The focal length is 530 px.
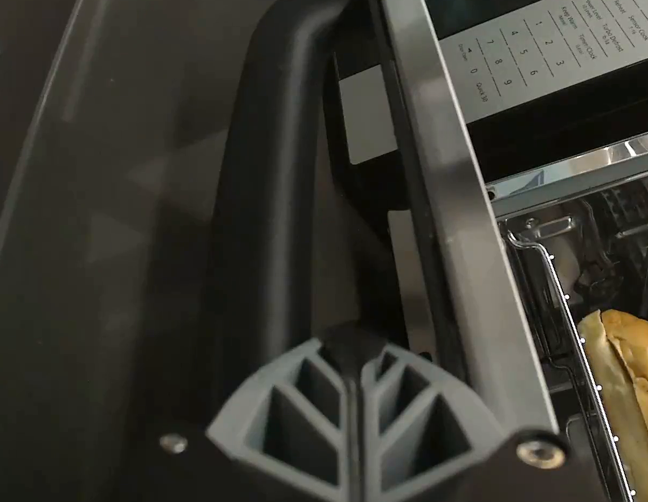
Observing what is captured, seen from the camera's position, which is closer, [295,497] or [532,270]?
[295,497]

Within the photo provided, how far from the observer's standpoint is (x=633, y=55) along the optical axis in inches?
11.25

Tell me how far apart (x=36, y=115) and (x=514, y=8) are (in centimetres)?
32.7

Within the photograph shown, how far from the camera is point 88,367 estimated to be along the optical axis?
12.6cm

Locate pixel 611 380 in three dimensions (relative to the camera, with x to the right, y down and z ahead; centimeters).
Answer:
(15.1, 7.1, 26.7)

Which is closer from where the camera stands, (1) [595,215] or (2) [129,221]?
(2) [129,221]

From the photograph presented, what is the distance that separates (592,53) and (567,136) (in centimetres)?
5.5

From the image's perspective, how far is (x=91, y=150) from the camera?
14.8 centimetres

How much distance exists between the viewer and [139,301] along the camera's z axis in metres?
0.15

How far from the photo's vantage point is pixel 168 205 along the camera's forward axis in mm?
173

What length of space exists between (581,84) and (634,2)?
2.94 inches

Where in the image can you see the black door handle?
[269, 151]

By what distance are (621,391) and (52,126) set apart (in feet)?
0.92

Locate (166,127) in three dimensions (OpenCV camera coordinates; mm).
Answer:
(-57, -44, 185)

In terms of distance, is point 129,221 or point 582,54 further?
point 582,54

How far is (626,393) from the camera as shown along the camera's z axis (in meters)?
0.26

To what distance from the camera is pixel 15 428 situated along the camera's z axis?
0.343ft

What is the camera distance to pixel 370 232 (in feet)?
1.17
